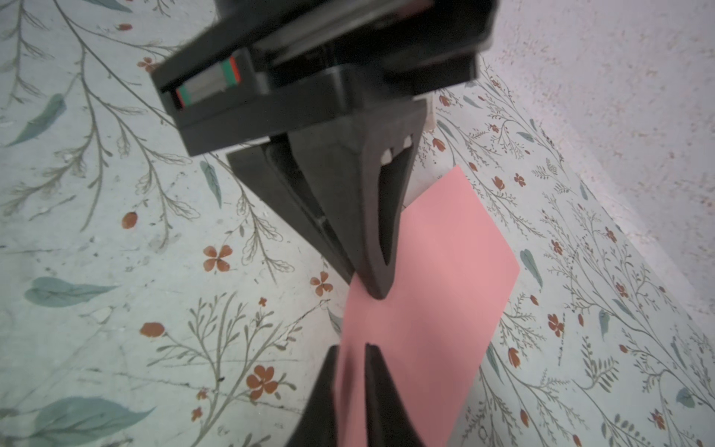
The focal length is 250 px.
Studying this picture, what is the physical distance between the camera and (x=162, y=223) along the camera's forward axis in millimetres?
122

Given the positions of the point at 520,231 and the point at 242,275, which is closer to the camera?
the point at 242,275

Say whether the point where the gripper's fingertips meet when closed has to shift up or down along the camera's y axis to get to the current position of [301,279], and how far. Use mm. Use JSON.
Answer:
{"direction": "up", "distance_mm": 19}

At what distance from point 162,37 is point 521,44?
0.475 metres

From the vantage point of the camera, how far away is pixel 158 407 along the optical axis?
9.5 cm

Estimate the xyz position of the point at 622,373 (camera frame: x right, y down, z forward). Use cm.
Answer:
(21.9, 12.1, 20.5)

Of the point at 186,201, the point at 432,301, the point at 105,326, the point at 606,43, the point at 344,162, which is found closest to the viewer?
the point at 344,162

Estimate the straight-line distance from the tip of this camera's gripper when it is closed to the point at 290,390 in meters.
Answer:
0.041

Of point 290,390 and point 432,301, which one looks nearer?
point 290,390

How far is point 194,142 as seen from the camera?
0.079 metres

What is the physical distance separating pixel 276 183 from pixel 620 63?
474 mm

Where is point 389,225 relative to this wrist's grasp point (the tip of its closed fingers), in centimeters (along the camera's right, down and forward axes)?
(1.6, -4.7, 1.5)

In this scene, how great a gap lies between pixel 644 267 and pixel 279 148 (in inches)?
17.45

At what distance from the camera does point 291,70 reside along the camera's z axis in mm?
62

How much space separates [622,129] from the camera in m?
0.336

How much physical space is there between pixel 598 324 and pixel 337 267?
260mm

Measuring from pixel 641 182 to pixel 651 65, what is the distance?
136mm

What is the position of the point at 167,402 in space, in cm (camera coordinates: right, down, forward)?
(-7.3, 6.7, 9.6)

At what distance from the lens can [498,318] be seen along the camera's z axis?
0.579 feet

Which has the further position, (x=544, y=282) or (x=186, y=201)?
(x=544, y=282)

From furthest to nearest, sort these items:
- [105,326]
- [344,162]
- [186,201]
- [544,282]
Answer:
1. [544,282]
2. [186,201]
3. [105,326]
4. [344,162]

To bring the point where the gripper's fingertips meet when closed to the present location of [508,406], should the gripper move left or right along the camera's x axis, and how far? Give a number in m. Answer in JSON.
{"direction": "right", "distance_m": 0.094}

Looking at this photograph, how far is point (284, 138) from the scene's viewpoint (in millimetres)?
78

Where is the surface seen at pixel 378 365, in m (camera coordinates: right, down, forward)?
(0.007, 0.045, 0.080)

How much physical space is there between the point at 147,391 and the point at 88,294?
0.044m

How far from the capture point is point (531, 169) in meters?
0.297

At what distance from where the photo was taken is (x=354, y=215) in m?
0.077
